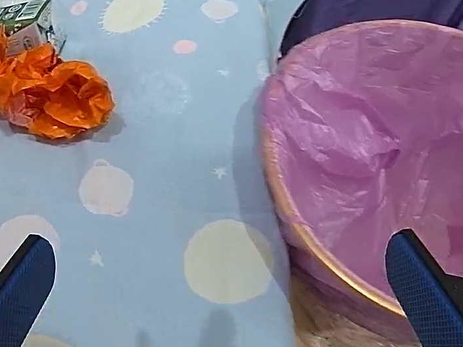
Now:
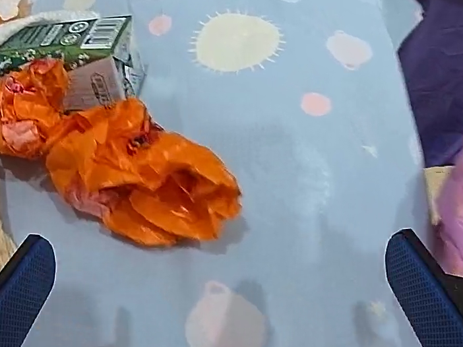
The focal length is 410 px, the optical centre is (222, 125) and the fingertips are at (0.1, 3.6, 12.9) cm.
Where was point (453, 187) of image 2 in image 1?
[272, 81]
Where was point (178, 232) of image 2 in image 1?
[74, 124]
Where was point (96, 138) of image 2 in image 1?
[20, 65]
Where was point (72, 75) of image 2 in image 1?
[10, 39]
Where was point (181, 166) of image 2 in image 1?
[70, 74]
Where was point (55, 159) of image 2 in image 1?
out of view
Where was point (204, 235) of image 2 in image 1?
[91, 125]
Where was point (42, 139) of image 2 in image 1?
out of view
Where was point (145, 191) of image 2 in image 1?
[51, 96]
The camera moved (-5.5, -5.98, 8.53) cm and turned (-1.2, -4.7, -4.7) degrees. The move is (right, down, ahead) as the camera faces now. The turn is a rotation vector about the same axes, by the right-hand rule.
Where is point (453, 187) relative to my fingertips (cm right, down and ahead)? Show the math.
Same point in image 1: (272, 81)
Lens distortion: too large to triangulate
Depth by eye ≈ 17.1 cm
Right of the camera ≈ 11.0 cm
Down from the camera ≈ 3.0 cm
From the fingertips = (right, down, depth) - fingertips = (11.0, 3.0, 17.1) - (0.1, 3.6, 12.9) = (10.9, -0.6, 4.2) cm
Would the fingertips close on that exact spot? no
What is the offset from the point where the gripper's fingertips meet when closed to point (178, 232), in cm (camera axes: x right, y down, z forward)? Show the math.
Same point in image 1: (74, 124)
Lens distortion: small
With the camera's turn undone = (74, 124) rotated by (1.2, 4.7, 4.7) degrees = (112, 105)
Parallax in y = 105 - 232 = -127 px
Pixels from centre = 105 - 125 = -20 px
Depth = (focal length * move down - pixels from centre * move ahead) / parallax = (410 * (-5.98) - (-20) * 8.53) / (-127) = (-2451.8 - (-170.6)) / (-127) = -2281.2 / (-127) = 18.0 cm
Right of the camera ≈ -2.0 cm
Down from the camera ≈ 4.9 cm
From the fingertips = (right, down, depth) - fingertips = (-2.0, 4.9, 18.0) - (0.1, 3.6, 12.9) = (-2.1, 1.3, 5.1) cm
Would the fingertips close on that exact spot? no
